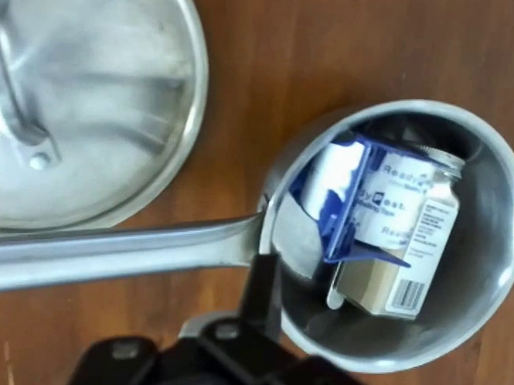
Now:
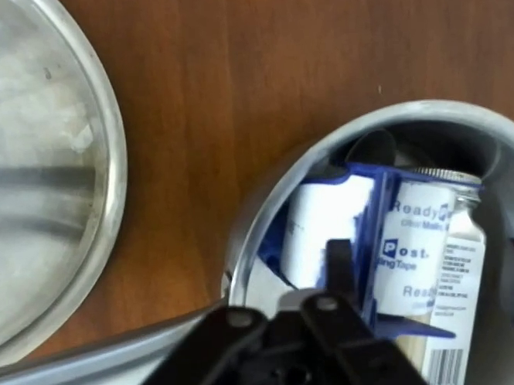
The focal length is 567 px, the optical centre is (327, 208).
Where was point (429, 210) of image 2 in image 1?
[411, 176]
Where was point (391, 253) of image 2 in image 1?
[378, 202]
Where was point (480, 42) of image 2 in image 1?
[491, 52]
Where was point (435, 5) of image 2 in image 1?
[461, 17]
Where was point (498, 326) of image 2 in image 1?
[454, 272]
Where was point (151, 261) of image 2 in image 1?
[209, 177]
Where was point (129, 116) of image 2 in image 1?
[212, 67]
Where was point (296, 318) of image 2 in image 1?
on the gripper
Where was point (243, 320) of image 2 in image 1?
on the gripper
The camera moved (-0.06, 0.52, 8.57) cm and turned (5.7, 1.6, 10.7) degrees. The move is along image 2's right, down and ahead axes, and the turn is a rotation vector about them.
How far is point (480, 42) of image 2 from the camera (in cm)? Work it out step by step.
Same point in image 1: (491, 52)
Lens distortion: small
With the camera's turn undone = (491, 52) rotated by (-5.7, -1.6, -10.7) degrees = (445, 87)
Parallax in y = 87 - 42 = 45 px
Pixels from centre = 87 - 208 = -121 px
Depth = (focal length × move down - pixels from centre × move ahead) / parallax = (567 × 0.52 - (-121) × 8.57) / 45 = (294.84 - (-1036.97)) / 45 = 1331.81 / 45 = 29.6 cm
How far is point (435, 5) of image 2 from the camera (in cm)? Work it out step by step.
Same point in image 1: (461, 17)
Lens distortion: small
With the camera's turn undone = (461, 17) rotated by (-5.7, -1.6, -10.7) degrees = (410, 59)
Parallax in y = 59 - 5 = 54 px
Pixels from centre = 59 - 208 = -149 px
Depth = (focal length × move down - pixels from centre × move ahead) / parallax = (567 × 0.52 - (-149) × 8.57) / 54 = (294.84 - (-1276.93)) / 54 = 1571.77 / 54 = 29.1 cm
